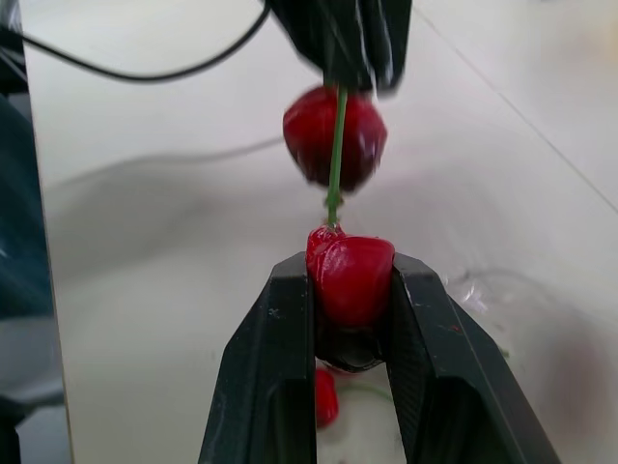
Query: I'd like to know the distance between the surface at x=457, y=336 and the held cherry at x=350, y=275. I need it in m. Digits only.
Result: 0.022
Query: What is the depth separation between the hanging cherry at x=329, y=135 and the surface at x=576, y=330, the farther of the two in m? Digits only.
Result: 0.130
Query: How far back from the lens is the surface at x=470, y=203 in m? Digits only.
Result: 0.265
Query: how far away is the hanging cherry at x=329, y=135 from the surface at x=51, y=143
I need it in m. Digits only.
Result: 0.307
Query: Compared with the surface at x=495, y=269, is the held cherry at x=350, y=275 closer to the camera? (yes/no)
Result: Yes
